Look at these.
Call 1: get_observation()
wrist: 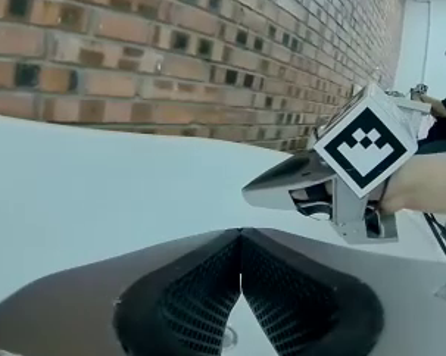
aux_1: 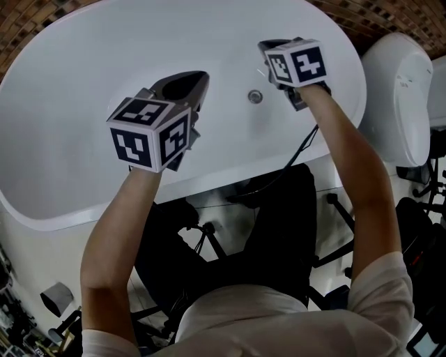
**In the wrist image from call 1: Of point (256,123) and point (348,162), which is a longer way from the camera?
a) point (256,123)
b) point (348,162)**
a) point (256,123)

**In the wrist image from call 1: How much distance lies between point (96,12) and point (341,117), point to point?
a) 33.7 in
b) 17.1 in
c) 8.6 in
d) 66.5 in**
b) 17.1 in

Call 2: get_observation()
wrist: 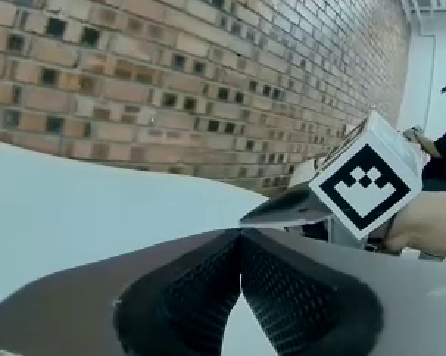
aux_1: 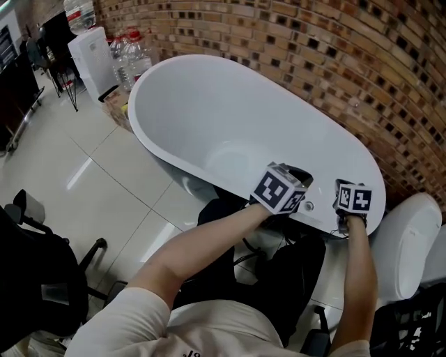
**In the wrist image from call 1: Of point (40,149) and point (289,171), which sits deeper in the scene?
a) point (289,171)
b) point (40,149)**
b) point (40,149)

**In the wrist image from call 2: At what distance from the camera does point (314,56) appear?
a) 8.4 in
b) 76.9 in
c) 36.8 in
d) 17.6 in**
c) 36.8 in

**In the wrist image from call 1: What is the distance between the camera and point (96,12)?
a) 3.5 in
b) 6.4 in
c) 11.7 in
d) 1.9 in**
c) 11.7 in

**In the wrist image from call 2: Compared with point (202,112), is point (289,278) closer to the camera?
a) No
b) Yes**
b) Yes

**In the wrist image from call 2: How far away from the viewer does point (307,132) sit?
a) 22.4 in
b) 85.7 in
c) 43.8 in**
c) 43.8 in

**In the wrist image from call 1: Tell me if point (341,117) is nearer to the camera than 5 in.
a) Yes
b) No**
b) No

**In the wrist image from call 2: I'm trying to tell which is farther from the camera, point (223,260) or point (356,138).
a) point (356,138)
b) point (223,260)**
a) point (356,138)

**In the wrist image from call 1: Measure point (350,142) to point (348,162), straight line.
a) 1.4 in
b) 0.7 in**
b) 0.7 in

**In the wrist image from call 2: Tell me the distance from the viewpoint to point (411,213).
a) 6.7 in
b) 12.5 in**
a) 6.7 in

